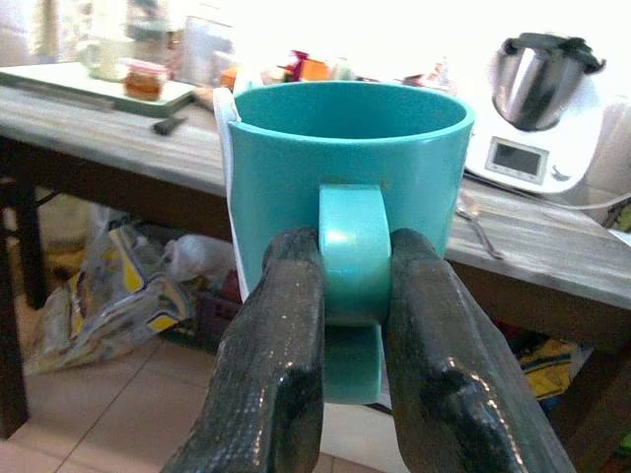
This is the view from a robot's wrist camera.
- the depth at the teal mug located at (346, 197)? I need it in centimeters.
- 9.2 centimeters
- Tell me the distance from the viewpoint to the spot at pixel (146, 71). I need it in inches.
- 28.0 inches
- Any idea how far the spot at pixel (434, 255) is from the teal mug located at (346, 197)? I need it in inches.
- 0.9 inches
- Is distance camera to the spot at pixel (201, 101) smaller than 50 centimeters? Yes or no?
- no
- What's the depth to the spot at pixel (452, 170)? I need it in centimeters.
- 10.9 centimeters
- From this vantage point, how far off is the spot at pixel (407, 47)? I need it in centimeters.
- 99.3 centimeters
